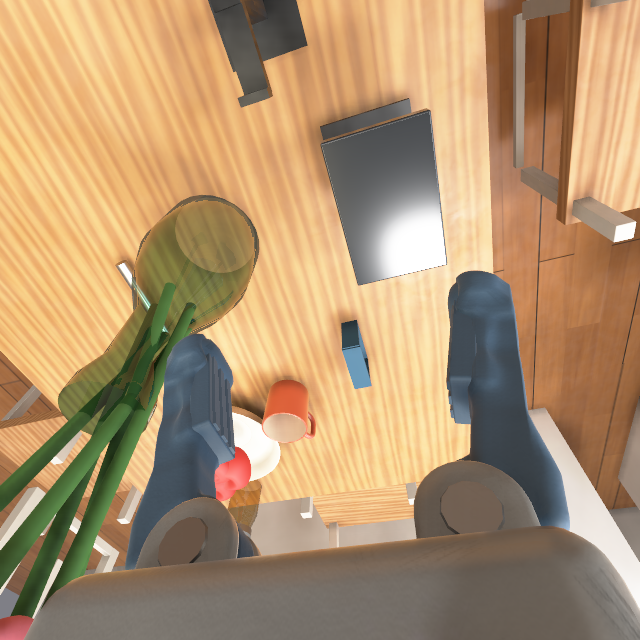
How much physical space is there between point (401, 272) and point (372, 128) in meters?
0.164

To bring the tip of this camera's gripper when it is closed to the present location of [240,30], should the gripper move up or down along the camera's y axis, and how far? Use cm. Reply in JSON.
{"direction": "up", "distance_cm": 25.6}

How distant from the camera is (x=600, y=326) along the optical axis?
1.641 metres

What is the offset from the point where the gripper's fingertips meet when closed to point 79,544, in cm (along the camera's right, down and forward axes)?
(-15.0, 13.4, 10.7)

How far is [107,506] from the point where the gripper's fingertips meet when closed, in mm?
230

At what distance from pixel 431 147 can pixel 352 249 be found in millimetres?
133

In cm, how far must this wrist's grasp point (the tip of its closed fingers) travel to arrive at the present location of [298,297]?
55.9

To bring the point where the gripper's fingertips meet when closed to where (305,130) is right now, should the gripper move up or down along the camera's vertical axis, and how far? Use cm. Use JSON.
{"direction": "up", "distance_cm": 26.6}

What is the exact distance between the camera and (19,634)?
0.516 feet

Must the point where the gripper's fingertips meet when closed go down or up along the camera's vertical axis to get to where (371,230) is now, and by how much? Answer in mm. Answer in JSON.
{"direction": "up", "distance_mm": 105}

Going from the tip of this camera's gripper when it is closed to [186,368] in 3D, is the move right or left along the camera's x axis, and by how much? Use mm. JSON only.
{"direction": "left", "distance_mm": 43}

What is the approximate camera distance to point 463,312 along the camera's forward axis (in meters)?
0.098

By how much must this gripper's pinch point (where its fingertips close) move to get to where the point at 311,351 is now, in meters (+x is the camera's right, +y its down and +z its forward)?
(-0.021, 0.059, 0.627)

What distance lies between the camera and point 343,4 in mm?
445

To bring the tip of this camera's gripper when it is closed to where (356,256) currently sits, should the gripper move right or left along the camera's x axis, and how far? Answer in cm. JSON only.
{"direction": "right", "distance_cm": 3.9}

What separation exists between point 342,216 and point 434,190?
10.1cm

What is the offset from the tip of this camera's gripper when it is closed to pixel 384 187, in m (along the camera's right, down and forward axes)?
(0.065, -0.144, 0.278)

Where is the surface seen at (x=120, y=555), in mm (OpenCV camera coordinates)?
(-1592, 1880, 3014)

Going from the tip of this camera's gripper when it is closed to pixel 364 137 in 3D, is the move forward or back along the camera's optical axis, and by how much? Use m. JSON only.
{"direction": "forward", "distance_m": 0.251}

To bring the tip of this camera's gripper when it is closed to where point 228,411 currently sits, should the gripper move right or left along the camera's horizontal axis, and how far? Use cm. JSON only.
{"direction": "left", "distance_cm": 3.1}
